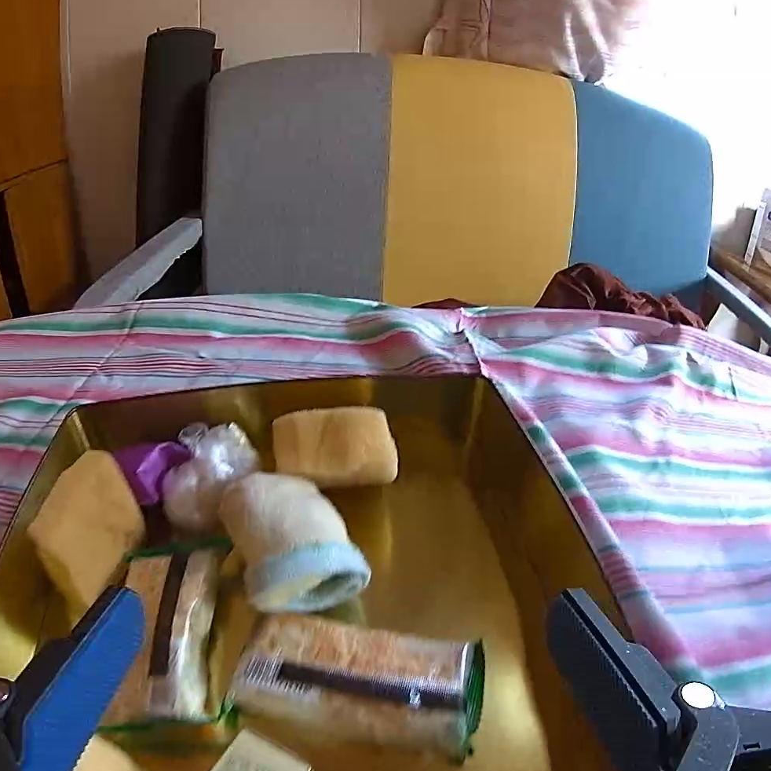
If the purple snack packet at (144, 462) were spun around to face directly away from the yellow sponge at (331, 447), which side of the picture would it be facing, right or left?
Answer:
left
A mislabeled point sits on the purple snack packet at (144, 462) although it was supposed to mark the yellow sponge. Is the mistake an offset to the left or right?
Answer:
left
